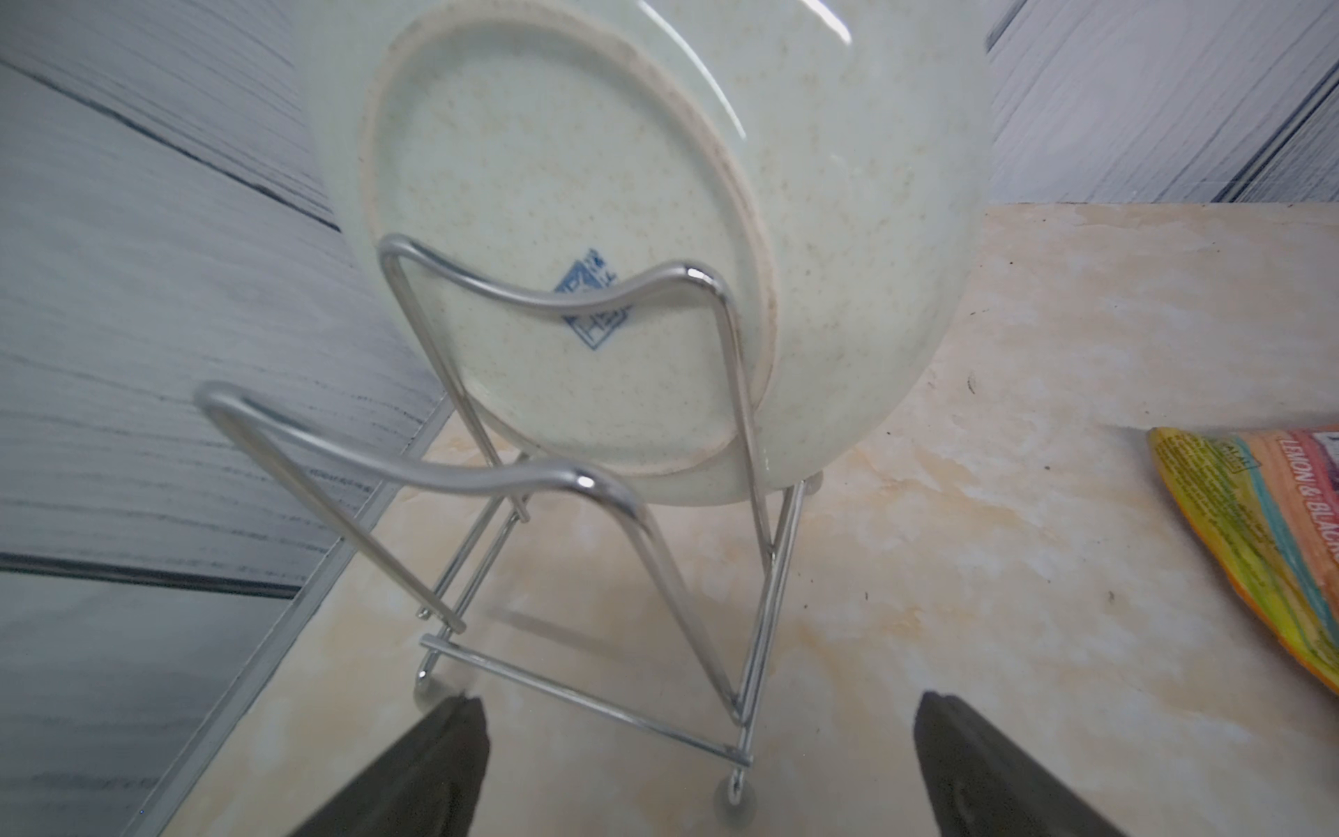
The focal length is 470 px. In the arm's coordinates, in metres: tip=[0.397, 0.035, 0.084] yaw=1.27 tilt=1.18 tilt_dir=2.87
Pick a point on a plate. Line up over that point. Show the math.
Plate: at (580, 217)
Spot straight below the gripper: (708, 770)
Offset right in the picture ≈ -0.016 m
Offset up in the picture ≈ 0.071 m
Picture right, in the arm's axes = (cos(yaw), sin(yaw)) = (cos(1.27), sin(1.27)) = (0.296, 0.955)
Picture up, in the arm's axes = (-sin(yaw), cos(yaw)) = (-0.955, 0.296)
Move = offset right × picture right + offset up × picture up = -0.016 × (0.296, 0.955) + 0.071 × (-0.955, 0.296) = (-0.073, 0.006) m
Target = tip + move = (0.397, 0.035) + (-0.073, 0.006) = (0.324, 0.041) m
Distance to move = √((-0.073)² + 0.006²) = 0.073 m
Lined up already (within 0.02 m)? 0.073 ≥ 0.02, so no
